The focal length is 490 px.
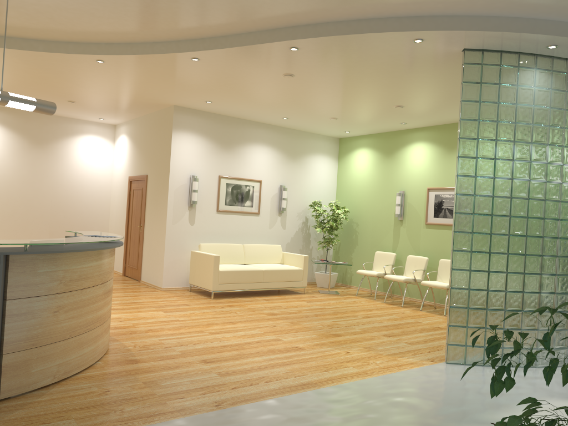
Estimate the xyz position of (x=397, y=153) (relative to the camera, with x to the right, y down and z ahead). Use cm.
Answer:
(230, -121, 996)

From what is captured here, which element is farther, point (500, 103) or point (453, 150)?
point (453, 150)

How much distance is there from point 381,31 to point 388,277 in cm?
511

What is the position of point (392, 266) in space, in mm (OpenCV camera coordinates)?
(2124, 1048, 9635)

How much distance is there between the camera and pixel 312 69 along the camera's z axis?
247 inches

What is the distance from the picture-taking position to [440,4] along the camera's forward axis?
15.0 feet

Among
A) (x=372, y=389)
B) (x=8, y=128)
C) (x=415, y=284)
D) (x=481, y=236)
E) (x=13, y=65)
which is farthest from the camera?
(x=8, y=128)

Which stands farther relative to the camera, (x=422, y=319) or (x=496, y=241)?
(x=422, y=319)

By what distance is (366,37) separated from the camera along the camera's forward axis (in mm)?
5096

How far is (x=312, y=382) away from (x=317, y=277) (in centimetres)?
620

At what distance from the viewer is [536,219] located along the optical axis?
5.27 metres

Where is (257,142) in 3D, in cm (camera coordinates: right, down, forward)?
(-53, -142, 999)

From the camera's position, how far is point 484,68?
523 centimetres

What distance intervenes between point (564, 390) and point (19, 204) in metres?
10.1

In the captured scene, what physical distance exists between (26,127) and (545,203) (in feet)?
32.0

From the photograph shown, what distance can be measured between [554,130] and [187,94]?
5334 mm

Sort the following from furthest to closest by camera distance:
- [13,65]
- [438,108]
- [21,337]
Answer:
[438,108], [13,65], [21,337]

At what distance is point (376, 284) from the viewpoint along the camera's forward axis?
9393 mm

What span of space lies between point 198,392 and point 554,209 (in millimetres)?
4140

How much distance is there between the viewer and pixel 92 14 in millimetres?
5296

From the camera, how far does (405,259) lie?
965 centimetres

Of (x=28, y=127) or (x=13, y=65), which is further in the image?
(x=28, y=127)

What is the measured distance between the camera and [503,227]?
206 inches
